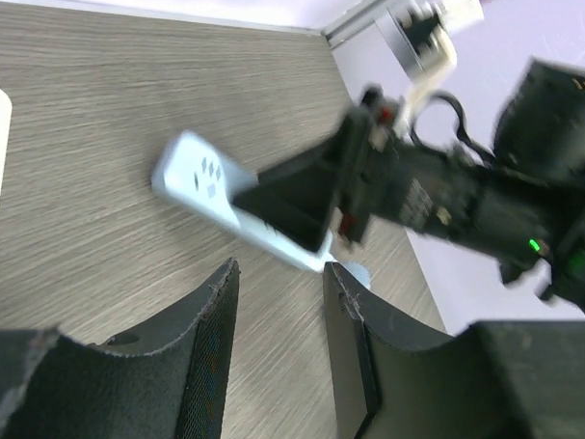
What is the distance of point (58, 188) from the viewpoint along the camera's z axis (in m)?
0.23

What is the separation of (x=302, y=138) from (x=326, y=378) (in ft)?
0.85

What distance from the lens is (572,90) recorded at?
0.18 meters

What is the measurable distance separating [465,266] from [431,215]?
39.7cm

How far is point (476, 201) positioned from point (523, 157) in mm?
34

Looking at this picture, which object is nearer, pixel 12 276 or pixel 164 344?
pixel 164 344

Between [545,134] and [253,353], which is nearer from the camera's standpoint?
[545,134]

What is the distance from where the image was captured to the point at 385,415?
0.06 metres

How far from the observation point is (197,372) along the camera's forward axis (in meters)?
0.07

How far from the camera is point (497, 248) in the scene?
0.757 feet

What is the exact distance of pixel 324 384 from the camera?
13.98 inches

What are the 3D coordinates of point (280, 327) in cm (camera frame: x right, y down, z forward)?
(-1.0, 9.5, 33.4)

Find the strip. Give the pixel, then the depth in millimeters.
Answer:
[199,176], 268 millimeters

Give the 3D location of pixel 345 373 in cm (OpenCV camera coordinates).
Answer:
(1.3, 3.8, 9.3)

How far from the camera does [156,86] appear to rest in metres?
0.30

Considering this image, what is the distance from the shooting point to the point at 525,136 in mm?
202

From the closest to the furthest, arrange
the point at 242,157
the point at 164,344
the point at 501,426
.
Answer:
the point at 501,426 < the point at 164,344 < the point at 242,157

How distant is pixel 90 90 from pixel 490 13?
19.02 inches
